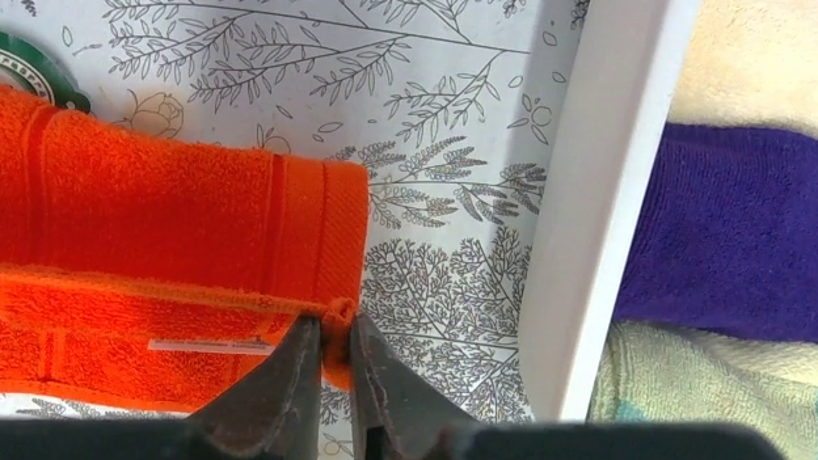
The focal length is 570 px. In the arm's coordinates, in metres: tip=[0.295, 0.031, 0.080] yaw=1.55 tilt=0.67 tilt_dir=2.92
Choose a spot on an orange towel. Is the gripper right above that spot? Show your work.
Orange towel: pixel (16, 239)
Going straight down, the gripper lands at: (319, 283)
Error right in the picture ≈ -0.093 m
Error up in the picture ≈ 0.015 m
Picture right, in the arm's axes = (cos(yaw), sin(yaw)) = (cos(1.55), sin(1.55)) = (0.021, 1.000)
Picture up, in the arm's axes = (-sin(yaw), cos(yaw)) = (-1.000, 0.021)
Move = error right × picture right + error up × picture up = -0.093 × (0.021, 1.000) + 0.015 × (-1.000, 0.021) = (-0.017, -0.093) m
Target = tip + move = (0.295, 0.031) + (-0.017, -0.093) = (0.278, -0.062) m
Distance to move = √((-0.017)² + (-0.093)²) = 0.095 m
Lined up (within 0.02 m)? 0.095 ≥ 0.02, so no
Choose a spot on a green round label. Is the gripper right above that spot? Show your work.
Green round label: pixel (0, 58)
Going straight down, the gripper lands at: (319, 283)
Error right in the picture ≈ -0.104 m
Error up in the picture ≈ 0.073 m
Picture right, in the arm's axes = (cos(yaw), sin(yaw)) = (cos(1.55), sin(1.55)) = (0.021, 1.000)
Picture up, in the arm's axes = (-sin(yaw), cos(yaw)) = (-1.000, 0.021)
Move = error right × picture right + error up × picture up = -0.104 × (0.021, 1.000) + 0.073 × (-1.000, 0.021) = (-0.075, -0.102) m
Target = tip + move = (0.295, 0.031) + (-0.075, -0.102) = (0.220, -0.071) m
Distance to move = √((-0.075)² + (-0.102)²) = 0.127 m
Lined up (within 0.02 m)? 0.127 ≥ 0.02, so no
